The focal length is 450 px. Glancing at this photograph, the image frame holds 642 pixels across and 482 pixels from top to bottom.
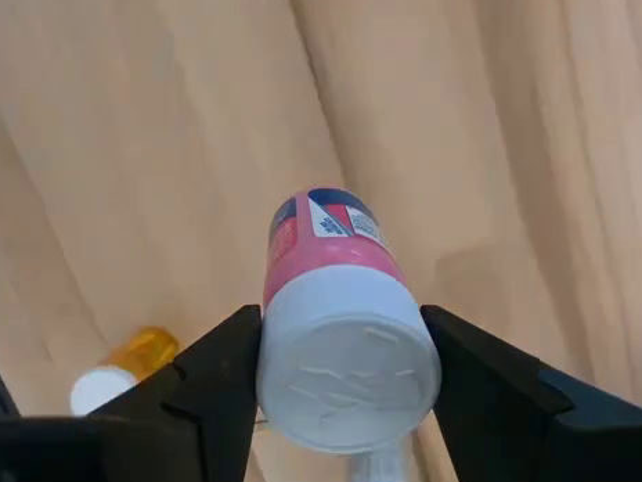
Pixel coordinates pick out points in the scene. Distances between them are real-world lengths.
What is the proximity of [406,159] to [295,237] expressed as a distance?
0.219 meters

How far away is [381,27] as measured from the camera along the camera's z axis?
29.8cm

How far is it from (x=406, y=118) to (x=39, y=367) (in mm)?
363

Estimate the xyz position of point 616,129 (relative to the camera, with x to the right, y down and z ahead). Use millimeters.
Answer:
(195, -74, 304)

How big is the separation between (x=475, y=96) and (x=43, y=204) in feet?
0.981

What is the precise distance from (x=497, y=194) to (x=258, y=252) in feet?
0.558

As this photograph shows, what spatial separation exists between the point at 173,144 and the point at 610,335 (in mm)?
338

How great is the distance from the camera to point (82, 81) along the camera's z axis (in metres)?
0.276

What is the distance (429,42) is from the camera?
0.298 meters

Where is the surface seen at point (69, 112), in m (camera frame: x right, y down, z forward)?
(-0.160, -0.082, 0.281)

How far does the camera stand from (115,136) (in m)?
0.283

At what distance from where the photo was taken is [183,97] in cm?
27.4

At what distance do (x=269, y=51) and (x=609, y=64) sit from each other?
218 mm

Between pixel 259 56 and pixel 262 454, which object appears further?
pixel 262 454

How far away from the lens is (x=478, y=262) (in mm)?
331

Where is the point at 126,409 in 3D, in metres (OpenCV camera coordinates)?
(-0.026, 0.022, 0.059)

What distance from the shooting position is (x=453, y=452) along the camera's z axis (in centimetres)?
9.0

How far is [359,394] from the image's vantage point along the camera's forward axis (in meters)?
0.087

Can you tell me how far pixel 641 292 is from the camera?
32.9 centimetres

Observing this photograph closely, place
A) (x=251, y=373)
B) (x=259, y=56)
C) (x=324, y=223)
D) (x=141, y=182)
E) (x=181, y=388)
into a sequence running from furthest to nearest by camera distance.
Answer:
(x=141, y=182)
(x=259, y=56)
(x=324, y=223)
(x=251, y=373)
(x=181, y=388)

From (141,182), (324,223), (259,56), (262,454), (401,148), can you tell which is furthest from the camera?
(262,454)

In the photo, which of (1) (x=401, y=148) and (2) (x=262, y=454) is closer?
(1) (x=401, y=148)

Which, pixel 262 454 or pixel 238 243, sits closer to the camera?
pixel 238 243
